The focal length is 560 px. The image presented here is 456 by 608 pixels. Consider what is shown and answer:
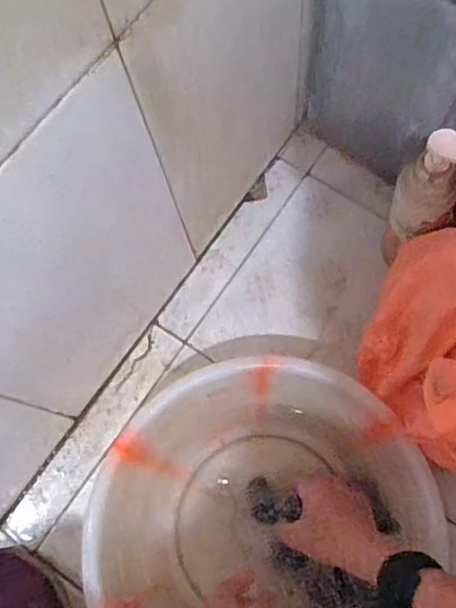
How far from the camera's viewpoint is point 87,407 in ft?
2.266

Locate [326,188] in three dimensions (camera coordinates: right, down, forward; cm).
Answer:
(13.7, -16.1, 76.1)

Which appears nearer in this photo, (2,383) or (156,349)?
(2,383)

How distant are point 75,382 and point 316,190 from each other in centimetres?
39.8

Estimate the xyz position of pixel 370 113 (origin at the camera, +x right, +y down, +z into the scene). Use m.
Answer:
(0.175, -0.233, 0.663)

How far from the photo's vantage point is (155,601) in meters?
0.597

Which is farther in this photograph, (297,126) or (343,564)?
(297,126)

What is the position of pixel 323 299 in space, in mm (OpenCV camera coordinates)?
(125, -6, 720)

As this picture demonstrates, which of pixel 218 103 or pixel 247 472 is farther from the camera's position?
pixel 247 472

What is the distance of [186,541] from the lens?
2.117 ft

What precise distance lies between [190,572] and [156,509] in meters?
0.077

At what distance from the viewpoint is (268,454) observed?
0.673 m

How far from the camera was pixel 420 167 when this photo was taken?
0.518 metres

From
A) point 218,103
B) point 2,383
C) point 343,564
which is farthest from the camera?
point 2,383

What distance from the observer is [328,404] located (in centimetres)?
62.3

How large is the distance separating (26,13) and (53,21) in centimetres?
2.0

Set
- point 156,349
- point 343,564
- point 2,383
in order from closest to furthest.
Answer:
point 343,564 < point 2,383 < point 156,349

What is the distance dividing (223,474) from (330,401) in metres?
0.160

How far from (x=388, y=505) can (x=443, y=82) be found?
45.6cm

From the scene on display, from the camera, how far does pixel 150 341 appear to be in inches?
28.14

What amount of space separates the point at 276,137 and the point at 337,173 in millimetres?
98

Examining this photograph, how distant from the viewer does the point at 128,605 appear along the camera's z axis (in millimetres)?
573

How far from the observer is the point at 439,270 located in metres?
0.470
